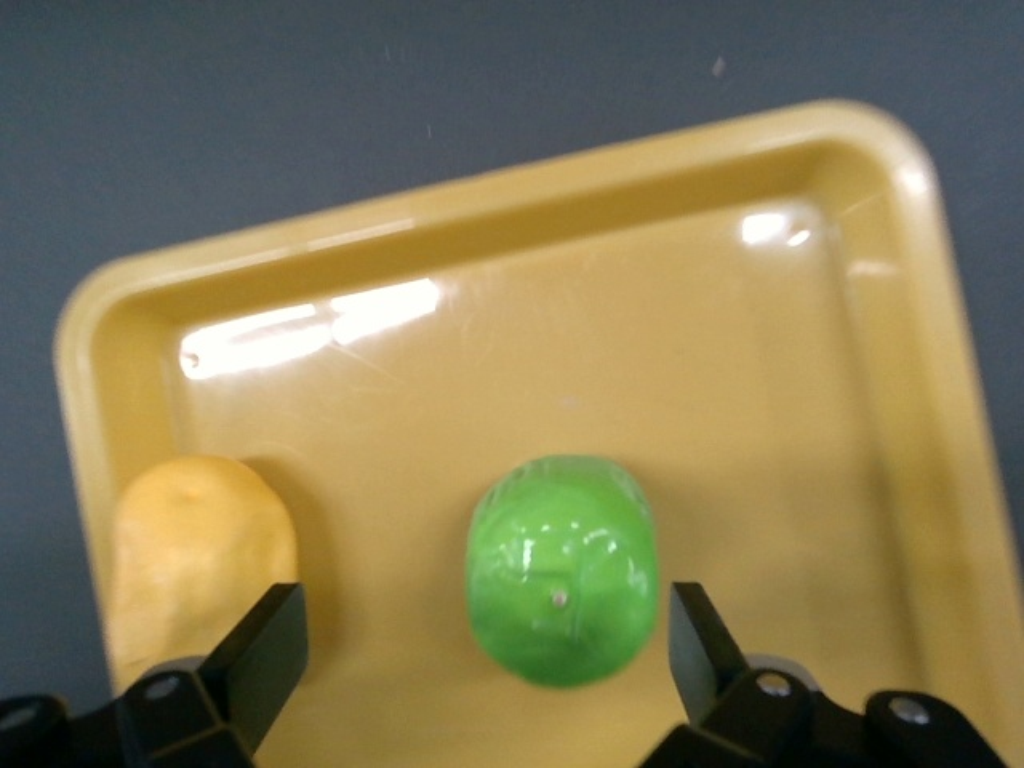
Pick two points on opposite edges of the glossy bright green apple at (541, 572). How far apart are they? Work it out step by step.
True size ≈ 6.0 cm
Endpoints: (466, 572), (658, 572)
Size in pixels = 658 − 466 = 192 px
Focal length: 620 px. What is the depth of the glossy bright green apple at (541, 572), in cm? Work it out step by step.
Distance = focal length × true size / size in pixels = 620 × 6.0 / 192 = 19.4 cm
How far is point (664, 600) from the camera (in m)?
0.244
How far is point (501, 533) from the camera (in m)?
0.193
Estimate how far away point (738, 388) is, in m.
0.244
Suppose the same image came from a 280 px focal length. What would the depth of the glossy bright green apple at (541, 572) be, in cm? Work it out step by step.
Distance = focal length × true size / size in pixels = 280 × 6.0 / 192 = 8.8 cm
